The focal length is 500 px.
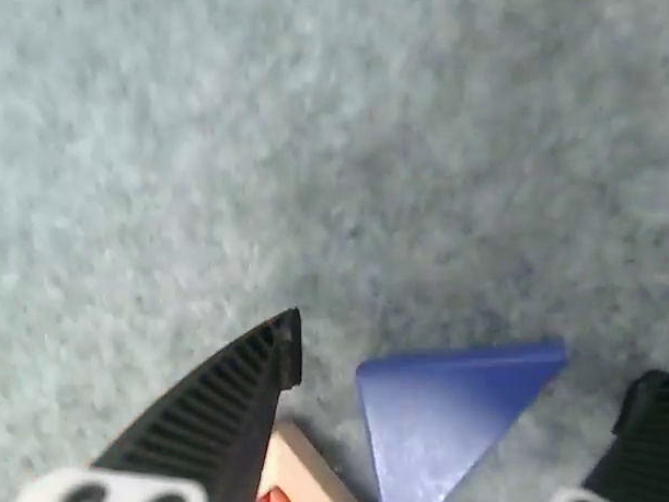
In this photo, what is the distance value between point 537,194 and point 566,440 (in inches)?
2.05

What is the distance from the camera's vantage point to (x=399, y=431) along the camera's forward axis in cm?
11.3

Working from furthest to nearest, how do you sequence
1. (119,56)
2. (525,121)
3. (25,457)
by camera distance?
(25,457) > (119,56) > (525,121)

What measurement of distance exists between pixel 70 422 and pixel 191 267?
0.07 metres

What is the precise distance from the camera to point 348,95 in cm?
11.2

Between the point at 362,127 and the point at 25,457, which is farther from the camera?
the point at 25,457

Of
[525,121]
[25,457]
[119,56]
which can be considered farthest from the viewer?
[25,457]

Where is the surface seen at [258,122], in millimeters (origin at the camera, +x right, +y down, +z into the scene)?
(-18, -32, 121)

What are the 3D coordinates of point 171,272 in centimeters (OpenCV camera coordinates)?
(-4.5, 0.6, 13.6)

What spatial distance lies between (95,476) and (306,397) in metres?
0.06

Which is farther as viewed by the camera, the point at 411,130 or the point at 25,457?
the point at 25,457

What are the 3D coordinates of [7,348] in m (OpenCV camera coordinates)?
(-0.108, 0.032, 0.163)

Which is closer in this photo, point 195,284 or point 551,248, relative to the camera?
point 551,248

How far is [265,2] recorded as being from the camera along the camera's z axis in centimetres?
11.6

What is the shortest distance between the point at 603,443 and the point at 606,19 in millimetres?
84

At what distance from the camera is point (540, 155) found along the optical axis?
101 millimetres

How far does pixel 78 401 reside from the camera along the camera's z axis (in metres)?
0.15

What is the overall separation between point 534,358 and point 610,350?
0.050 ft

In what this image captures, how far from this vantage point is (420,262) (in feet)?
0.37

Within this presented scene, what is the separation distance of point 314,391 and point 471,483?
0.04 meters

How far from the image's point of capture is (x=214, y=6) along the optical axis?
0.12 m

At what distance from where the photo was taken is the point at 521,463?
11.1 centimetres

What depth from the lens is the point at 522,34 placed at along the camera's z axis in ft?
0.33
